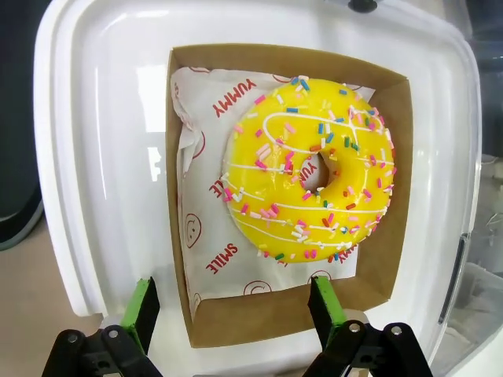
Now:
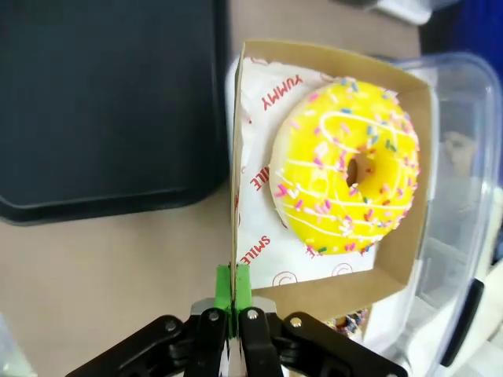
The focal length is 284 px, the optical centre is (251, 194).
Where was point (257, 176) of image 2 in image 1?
moved
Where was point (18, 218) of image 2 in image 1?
out of view
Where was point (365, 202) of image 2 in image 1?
moved
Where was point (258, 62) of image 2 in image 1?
moved
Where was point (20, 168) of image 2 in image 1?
out of view
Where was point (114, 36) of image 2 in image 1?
out of view
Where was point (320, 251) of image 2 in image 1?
moved
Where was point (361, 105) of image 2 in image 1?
moved
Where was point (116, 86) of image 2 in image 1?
out of view
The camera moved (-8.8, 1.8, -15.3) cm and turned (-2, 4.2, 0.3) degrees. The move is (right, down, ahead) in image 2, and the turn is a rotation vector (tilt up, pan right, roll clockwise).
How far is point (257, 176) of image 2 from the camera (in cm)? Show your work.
Same point in image 1: it moved, so can't triangulate
Estimated depth ≈ 14.5 cm
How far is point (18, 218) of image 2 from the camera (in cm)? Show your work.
Same point in image 1: out of view, so can't triangulate
Estimated depth ≈ 20.9 cm
